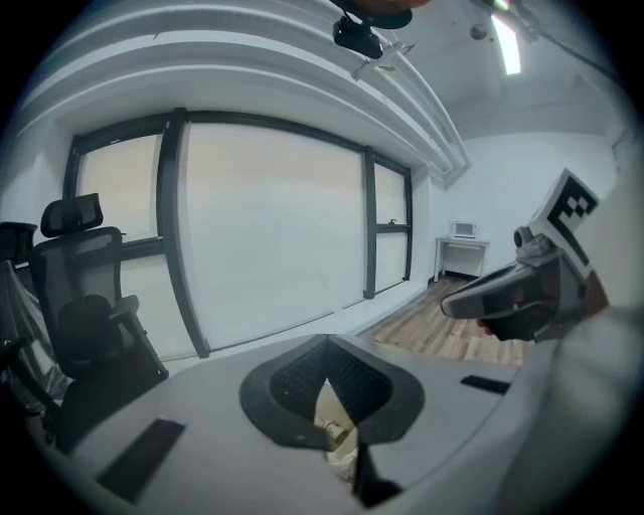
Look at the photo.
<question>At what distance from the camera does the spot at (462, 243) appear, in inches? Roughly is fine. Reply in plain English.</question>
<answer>From the viewpoint of this photo, the spot at (462, 243) is 73 inches away.</answer>
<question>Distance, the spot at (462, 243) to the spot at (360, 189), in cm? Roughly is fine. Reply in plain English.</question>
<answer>Between the spot at (462, 243) and the spot at (360, 189), the distance is 182 centimetres.</answer>
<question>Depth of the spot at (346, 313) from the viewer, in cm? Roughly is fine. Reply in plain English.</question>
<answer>From the lens, the spot at (346, 313) is about 147 centimetres away.</answer>
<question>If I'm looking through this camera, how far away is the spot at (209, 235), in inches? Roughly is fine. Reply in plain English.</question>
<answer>Relative to the camera, the spot at (209, 235) sits at a depth of 34 inches.</answer>
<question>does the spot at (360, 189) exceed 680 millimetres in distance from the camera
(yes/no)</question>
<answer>Yes</answer>
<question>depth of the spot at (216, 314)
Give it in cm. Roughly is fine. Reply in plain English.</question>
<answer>Along the camera's viewing axis, the spot at (216, 314) is 94 centimetres out.</answer>
